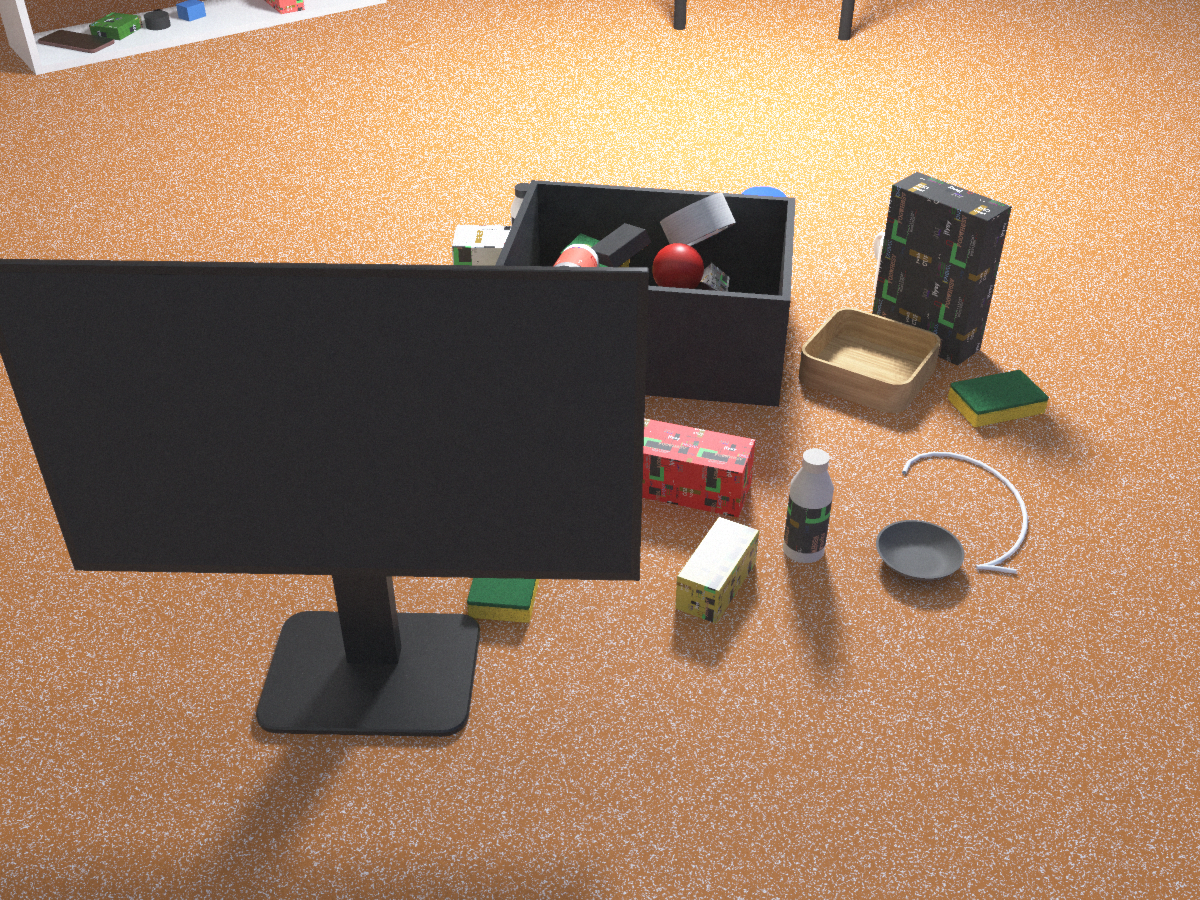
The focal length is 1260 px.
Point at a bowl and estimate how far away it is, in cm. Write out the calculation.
Location: (919, 549)
Edge pixels: (877, 536), (961, 564)
Apparent size = √((961 − 877)² + (564 − 536)²) = 89 px
True size ≈ 10.1 cm
Distance from the camera = focal length × true size ÷ apparent size = 1260 × 10.1 ÷ 89 = 143.0 cm
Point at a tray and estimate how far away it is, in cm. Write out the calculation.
Location: (869, 359)
Edge pixels: (806, 341), (929, 378)
Apparent size = √((929 − 806)² + (378 − 341)²) = 128 px
True size ≈ 18.0 cm
Distance from the camera = focal length × true size ÷ apparent size = 1260 × 18.0 ÷ 128 = 177.2 cm
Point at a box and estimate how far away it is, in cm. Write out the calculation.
Location: (716, 570)
Edge pixels: (689, 612), (744, 526)
Apparent size = √((744 − 689)² + (612 − 526)²) = 102 px
True size ≈ 12.3 cm
Distance from the camera = focal length × true size ÷ apparent size = 1260 × 12.3 ÷ 102 = 151.9 cm
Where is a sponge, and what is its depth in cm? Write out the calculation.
Location: (997, 398)
Edge pixels: (955, 406), (1040, 389)
Apparent size = √((1040 − 955)² + (406 − 389)²) = 87 px
True size ≈ 12.1 cm
Distance from the camera = focal length × true size ÷ apparent size = 1260 × 12.1 ÷ 87 = 175.2 cm
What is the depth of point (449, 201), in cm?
224.0
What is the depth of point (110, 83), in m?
2.670
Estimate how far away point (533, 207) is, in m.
1.901
